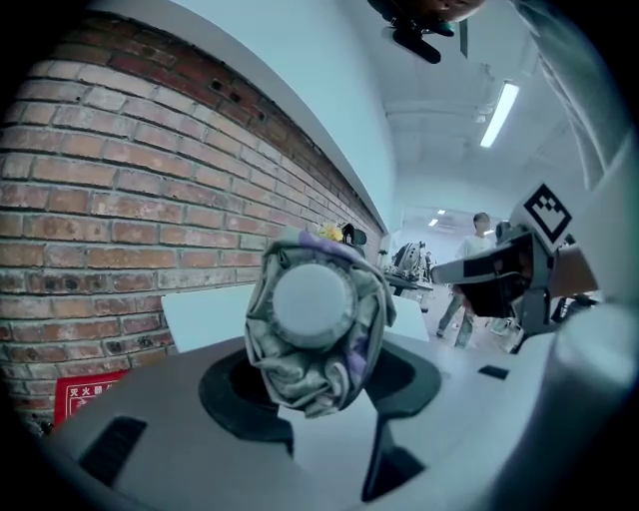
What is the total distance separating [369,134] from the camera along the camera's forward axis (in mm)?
1024

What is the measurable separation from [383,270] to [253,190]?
1615mm

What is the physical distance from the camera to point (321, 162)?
78.9 centimetres

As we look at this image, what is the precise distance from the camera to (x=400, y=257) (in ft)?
5.677

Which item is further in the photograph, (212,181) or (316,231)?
(316,231)

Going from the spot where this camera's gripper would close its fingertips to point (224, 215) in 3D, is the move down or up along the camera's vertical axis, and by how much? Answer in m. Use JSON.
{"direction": "up", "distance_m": 0.180}

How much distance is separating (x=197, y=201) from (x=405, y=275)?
1642mm

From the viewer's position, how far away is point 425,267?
164.2cm

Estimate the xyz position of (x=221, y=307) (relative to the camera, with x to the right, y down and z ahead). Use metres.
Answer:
(-0.251, 0.134, 0.337)

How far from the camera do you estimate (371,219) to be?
2.012 meters

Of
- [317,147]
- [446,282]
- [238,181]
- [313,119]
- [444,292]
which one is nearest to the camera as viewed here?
[446,282]

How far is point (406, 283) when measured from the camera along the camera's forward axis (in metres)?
1.240

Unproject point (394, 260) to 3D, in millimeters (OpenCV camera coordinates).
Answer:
(972, 66, 1810)

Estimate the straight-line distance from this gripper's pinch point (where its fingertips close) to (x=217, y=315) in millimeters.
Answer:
321

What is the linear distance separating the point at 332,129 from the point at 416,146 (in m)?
3.013

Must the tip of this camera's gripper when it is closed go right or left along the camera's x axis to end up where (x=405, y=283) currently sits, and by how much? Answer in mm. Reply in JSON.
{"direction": "right", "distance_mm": 775}

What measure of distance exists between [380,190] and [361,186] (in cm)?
71.8

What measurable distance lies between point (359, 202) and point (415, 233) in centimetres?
464.6

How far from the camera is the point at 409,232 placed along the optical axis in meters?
5.049

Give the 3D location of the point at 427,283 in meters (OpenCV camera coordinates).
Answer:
(1.126, 0.292, 1.350)

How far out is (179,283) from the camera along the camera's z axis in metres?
0.328

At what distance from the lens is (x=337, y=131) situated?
612 mm

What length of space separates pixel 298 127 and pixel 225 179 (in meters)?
0.440

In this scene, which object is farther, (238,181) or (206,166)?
(238,181)

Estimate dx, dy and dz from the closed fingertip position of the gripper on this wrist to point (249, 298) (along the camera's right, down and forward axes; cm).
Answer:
(-22.2, 7.9, 32.0)

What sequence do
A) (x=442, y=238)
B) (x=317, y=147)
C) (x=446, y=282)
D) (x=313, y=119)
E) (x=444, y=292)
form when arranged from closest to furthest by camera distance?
(x=446, y=282) < (x=313, y=119) < (x=317, y=147) < (x=444, y=292) < (x=442, y=238)

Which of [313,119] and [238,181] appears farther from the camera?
[313,119]
